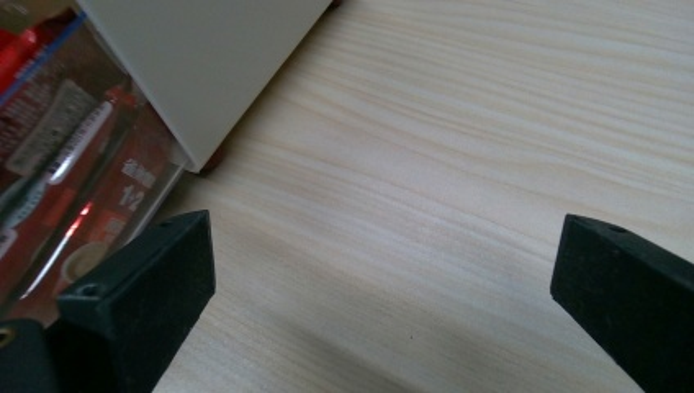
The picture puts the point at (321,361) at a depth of 4.6 inches.
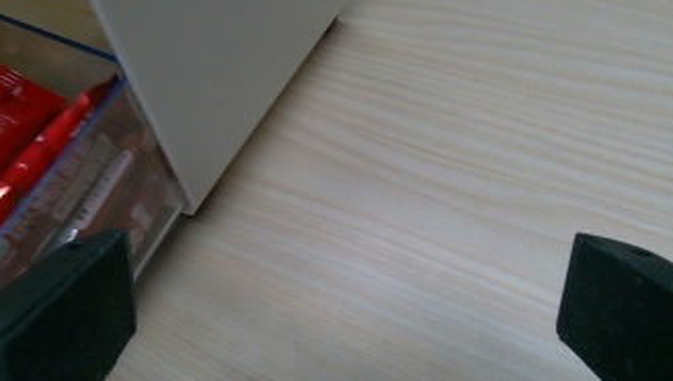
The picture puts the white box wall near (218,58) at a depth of 5.4 inches.
